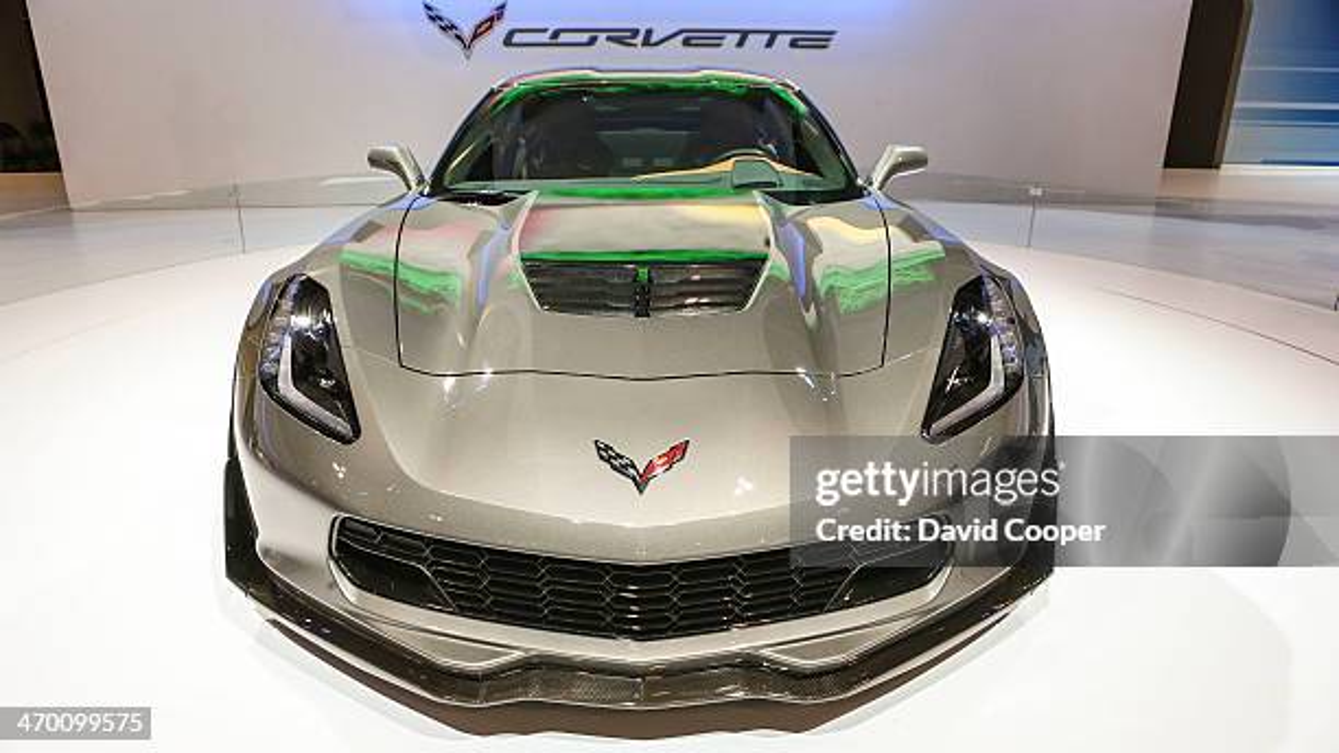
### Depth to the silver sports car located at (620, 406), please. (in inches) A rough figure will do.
87 in

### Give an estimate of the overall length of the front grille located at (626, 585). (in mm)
1190 mm

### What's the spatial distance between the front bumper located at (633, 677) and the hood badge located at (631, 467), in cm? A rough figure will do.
43 cm

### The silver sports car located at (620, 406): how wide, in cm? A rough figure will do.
180 cm

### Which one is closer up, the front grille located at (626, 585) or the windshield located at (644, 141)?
the front grille

